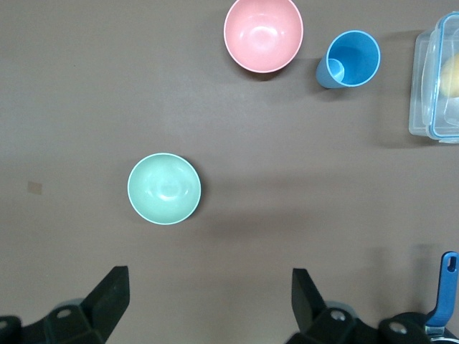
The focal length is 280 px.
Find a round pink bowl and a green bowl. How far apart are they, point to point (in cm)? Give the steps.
Round pink bowl: pixel (263, 29), depth: about 50.6 cm
Green bowl: pixel (163, 182), depth: about 55.2 cm
Gap across the image: about 34.3 cm
Depth gap = 55.2 - 50.6 = 4.6 cm
Straight-line distance = sqrt(gap across the image^2 + depth gap^2) = sqrt(34.3^2 + 4.6^2) = 34.6 cm
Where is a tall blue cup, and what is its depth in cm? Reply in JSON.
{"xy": [349, 64], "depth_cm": 50.1}
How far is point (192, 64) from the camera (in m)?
0.529
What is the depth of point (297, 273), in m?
0.141
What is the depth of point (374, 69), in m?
0.431
